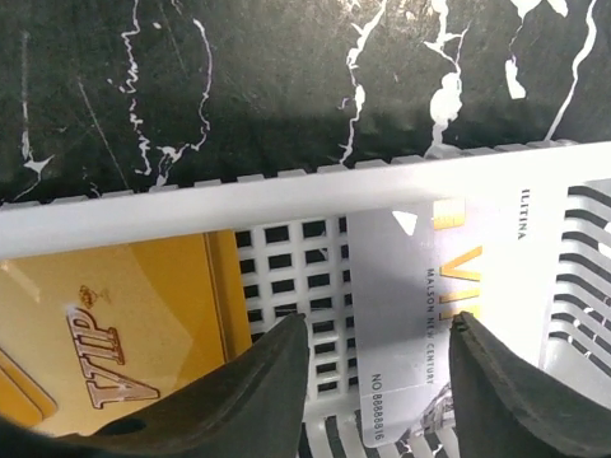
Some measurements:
Input: Which way, rightward or leftward in the camera's view, must the orange-gold card at (99,316) be slid to knock into the whitish VIP card at (448,256)?
Output: Rightward
Input: Sweeping the whitish VIP card at (448,256) away from the orange-gold card at (99,316) means moving it which way in the image, right or left?
Output: Right
